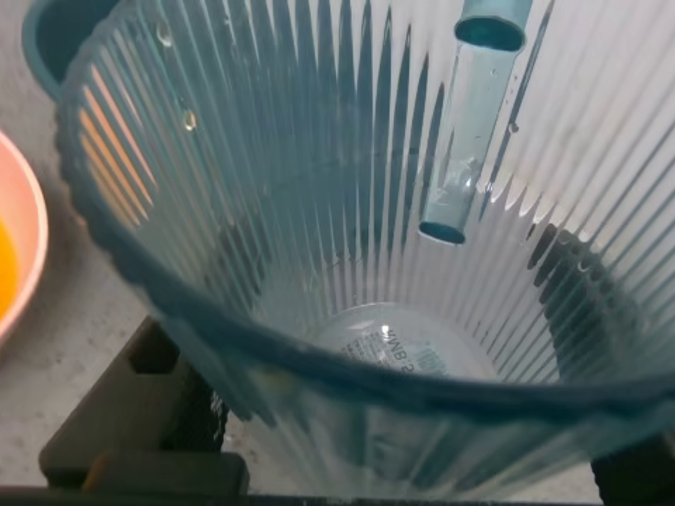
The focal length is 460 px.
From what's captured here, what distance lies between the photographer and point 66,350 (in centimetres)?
22.8

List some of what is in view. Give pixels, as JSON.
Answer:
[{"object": "cup", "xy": [476, 211]}]

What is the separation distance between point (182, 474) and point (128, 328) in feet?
0.67

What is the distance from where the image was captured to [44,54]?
8.36 inches

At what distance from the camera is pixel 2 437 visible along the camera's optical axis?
0.20 m

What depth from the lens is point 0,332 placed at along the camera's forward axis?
15.5 centimetres

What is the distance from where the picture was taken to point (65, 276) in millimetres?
245

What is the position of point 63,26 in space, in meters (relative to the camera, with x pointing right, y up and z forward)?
(-0.135, 0.112, 0.231)

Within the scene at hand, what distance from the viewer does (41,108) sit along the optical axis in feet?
0.95

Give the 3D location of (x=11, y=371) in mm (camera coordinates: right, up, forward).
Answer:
(-148, -54, 213)

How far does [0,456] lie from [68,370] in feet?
0.14

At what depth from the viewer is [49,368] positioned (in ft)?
0.72

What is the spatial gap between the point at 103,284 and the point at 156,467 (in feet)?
0.71

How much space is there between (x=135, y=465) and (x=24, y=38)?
0.745 feet

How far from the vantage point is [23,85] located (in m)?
0.29
